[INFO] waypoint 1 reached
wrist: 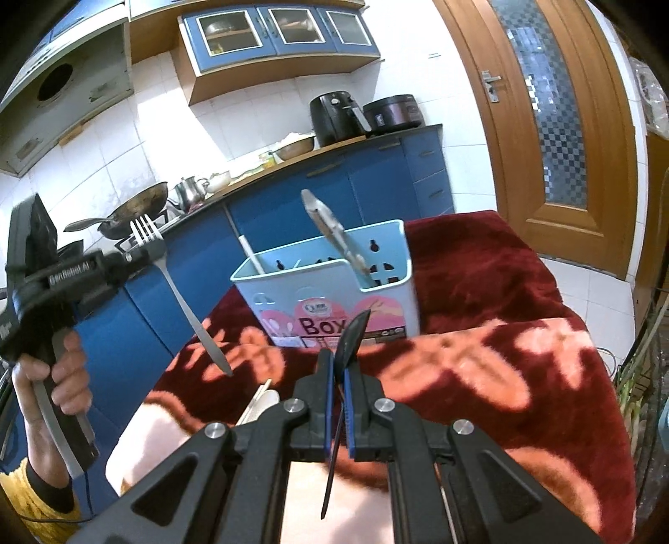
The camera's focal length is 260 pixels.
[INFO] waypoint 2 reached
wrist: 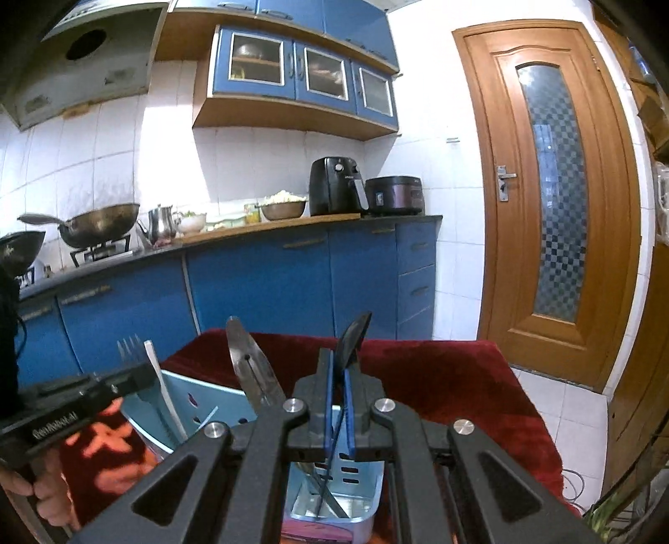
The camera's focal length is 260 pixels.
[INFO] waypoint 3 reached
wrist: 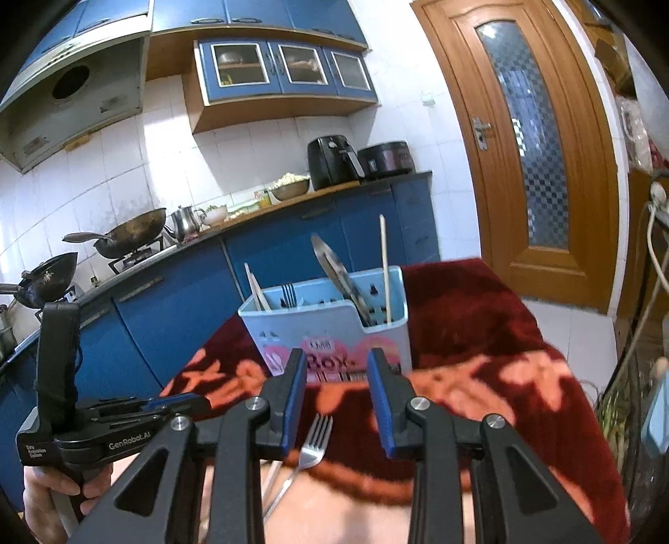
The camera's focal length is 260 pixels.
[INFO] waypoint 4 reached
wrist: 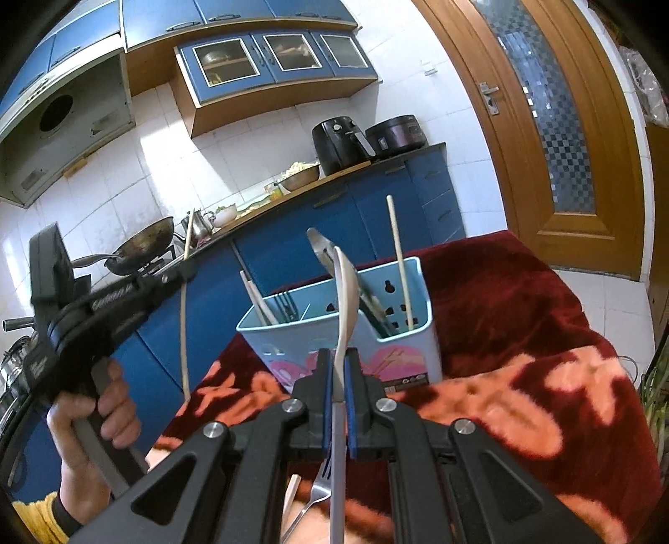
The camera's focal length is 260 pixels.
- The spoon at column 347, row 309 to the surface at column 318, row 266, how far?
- About 29.2 inches
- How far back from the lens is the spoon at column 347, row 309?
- About 5.3 inches
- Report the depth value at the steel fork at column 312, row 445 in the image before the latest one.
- About 8.4 inches
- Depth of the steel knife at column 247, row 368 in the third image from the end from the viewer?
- About 5.6 inches
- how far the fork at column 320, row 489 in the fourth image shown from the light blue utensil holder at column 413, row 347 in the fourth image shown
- About 5.8 inches
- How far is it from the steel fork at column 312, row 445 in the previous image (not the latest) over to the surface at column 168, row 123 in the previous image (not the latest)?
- About 55.9 inches
